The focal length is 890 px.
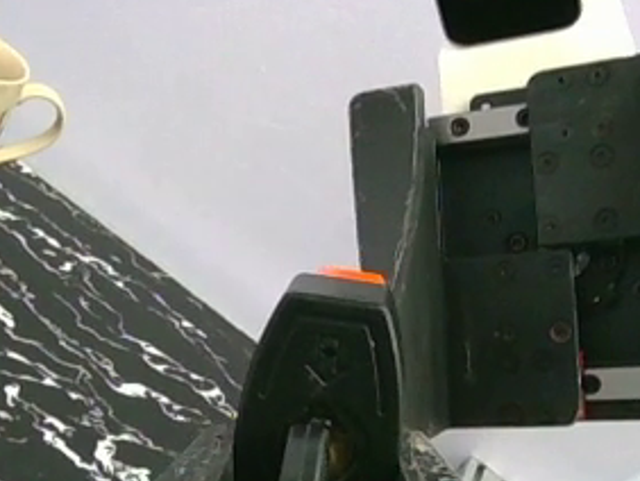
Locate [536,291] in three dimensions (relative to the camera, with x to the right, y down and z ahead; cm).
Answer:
(6.2, 1.5, 25.1)

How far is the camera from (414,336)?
0.732 ft

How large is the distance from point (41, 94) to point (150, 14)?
18.7 centimetres

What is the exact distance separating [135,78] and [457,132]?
2.249 feet

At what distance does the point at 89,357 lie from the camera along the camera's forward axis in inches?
27.53

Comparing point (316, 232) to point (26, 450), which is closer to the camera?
point (26, 450)

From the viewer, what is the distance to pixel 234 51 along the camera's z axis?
2.851 feet

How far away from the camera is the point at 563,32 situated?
0.894 feet

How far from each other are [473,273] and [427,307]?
0.03 m

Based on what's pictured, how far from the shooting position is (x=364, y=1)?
819mm

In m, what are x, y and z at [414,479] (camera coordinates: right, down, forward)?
(0.012, 0.031, 0.113)

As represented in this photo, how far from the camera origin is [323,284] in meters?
0.13

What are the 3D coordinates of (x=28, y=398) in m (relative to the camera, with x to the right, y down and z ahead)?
(-0.208, 0.113, 0.623)

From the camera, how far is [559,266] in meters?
0.25

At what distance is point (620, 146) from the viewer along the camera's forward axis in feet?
0.81

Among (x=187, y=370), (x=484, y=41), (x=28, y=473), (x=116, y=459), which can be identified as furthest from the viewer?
(x=187, y=370)

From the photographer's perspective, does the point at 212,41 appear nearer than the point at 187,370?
No

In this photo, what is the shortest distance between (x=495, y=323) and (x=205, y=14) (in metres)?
0.68

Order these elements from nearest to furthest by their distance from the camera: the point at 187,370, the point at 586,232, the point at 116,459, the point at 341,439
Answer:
the point at 341,439 < the point at 586,232 < the point at 116,459 < the point at 187,370

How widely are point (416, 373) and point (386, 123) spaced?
0.252ft

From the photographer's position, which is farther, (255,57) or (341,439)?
(255,57)

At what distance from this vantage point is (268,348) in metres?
0.12

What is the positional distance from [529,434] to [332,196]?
31.1cm
